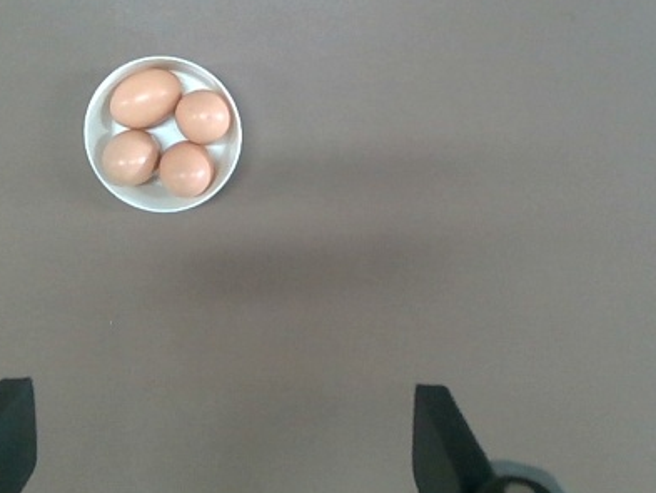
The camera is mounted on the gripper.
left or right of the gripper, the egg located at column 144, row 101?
Left
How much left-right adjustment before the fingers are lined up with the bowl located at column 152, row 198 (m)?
Left by 0.080 m
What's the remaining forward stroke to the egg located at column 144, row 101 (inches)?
13.4 in
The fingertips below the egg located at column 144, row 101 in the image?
Yes
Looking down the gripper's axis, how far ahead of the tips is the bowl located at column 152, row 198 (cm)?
34.4 cm
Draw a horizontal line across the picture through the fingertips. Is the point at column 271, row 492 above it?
No
